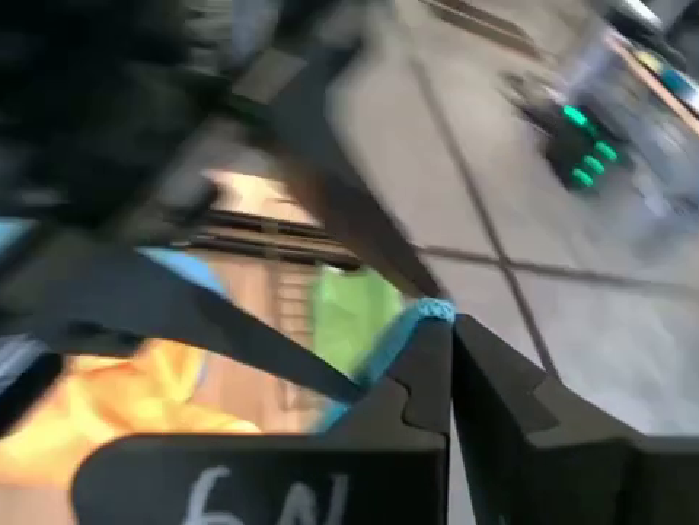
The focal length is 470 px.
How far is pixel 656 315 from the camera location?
2427 mm

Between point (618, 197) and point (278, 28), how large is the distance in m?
3.48

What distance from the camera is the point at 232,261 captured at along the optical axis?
0.73 meters

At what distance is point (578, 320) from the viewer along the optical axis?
217.7 cm

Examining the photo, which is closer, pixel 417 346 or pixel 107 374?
pixel 417 346

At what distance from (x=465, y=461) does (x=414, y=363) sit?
0.093ft

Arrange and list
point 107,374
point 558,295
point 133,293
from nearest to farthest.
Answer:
point 133,293
point 107,374
point 558,295

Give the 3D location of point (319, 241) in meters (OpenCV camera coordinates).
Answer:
(-0.049, -0.036, 0.804)

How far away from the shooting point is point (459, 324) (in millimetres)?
99

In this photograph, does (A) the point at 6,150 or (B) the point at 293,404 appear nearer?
(A) the point at 6,150

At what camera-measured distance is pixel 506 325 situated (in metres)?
1.98

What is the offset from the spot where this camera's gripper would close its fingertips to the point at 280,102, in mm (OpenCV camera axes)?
(-39, -59, 17)

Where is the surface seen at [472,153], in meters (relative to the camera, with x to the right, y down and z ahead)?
(0.751, -0.662, 2.804)

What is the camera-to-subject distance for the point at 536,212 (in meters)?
2.65

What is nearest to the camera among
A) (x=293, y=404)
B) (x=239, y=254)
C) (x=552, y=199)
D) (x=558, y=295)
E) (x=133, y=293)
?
(x=133, y=293)

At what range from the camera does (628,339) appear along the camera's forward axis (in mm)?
2227

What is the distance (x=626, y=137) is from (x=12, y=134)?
321.0 centimetres

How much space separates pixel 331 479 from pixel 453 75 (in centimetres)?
379.7

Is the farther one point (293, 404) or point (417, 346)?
point (293, 404)

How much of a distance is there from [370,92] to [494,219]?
108.3 cm

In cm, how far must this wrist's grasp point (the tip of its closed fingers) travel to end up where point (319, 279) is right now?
65.4

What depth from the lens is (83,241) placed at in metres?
0.11

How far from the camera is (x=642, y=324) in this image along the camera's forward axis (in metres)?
2.34

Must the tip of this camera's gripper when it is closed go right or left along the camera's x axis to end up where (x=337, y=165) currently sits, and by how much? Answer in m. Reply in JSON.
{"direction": "left", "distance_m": 0.024}

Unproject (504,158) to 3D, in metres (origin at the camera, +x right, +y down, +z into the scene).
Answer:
(0.996, -0.669, 2.932)

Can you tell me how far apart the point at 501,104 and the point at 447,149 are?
1.06 meters

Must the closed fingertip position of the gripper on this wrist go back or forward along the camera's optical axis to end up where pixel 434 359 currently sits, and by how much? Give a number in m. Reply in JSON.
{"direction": "back", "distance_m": 0.031}
